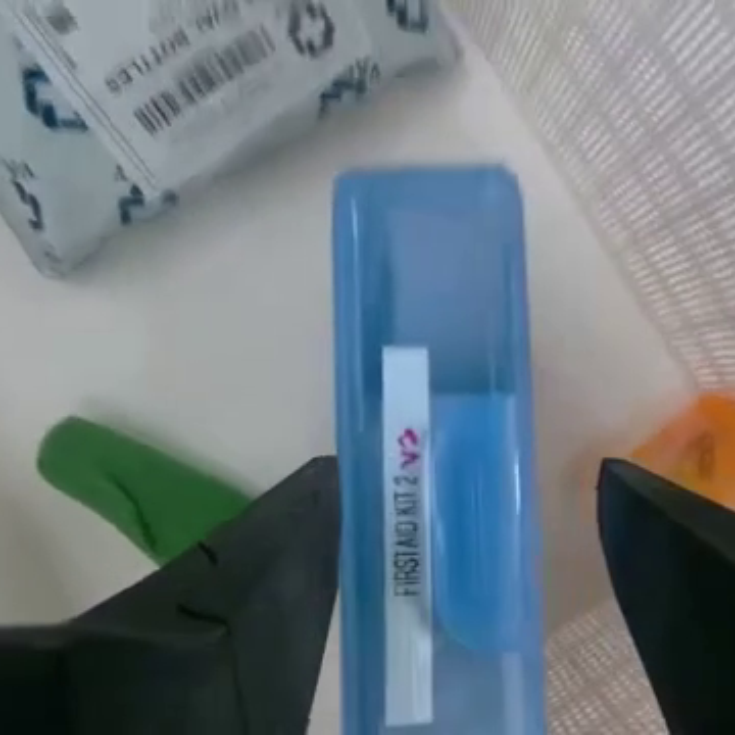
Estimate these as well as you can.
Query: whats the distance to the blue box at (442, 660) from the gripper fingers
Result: The blue box is located 37 mm from the end effector's fingertips.
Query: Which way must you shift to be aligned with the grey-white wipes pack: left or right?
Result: The lateral correction needed for the grey-white wipes pack is to the left.
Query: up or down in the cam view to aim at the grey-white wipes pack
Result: Aiming the end effector at the grey-white wipes pack requires, in the camera image, a move up.
